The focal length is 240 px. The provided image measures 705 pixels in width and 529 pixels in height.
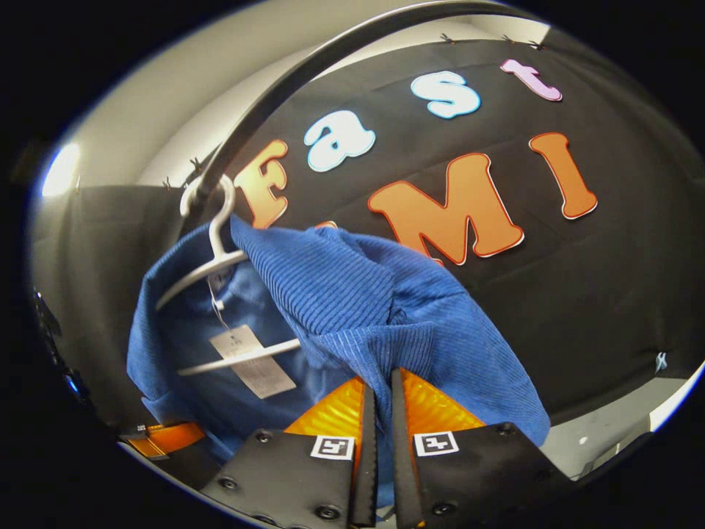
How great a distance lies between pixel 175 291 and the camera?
0.18 metres

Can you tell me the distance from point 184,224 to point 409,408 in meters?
0.27

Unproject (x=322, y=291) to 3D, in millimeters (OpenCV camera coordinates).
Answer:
(-20, 20, 153)

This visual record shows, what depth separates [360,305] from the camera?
151 mm

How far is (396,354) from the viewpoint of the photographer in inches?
5.42

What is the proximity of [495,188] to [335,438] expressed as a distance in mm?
720

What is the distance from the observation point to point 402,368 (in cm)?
13.3

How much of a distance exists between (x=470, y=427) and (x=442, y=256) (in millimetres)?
623

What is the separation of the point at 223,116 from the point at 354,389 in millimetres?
1431

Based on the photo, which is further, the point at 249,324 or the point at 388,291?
the point at 249,324

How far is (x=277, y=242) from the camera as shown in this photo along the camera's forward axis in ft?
0.58

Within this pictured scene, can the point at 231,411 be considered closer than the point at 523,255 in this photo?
Yes

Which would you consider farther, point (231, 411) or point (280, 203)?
point (280, 203)

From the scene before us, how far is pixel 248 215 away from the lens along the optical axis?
853mm

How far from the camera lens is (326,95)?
2.321 ft

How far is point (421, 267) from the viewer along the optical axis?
19.7cm

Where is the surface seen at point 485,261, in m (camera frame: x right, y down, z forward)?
(0.377, -0.013, 0.598)

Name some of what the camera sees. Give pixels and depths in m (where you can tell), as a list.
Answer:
- jacket (374, 308): 0.152 m
- paper tag (251, 368): 0.193 m
- rail (286, 88)
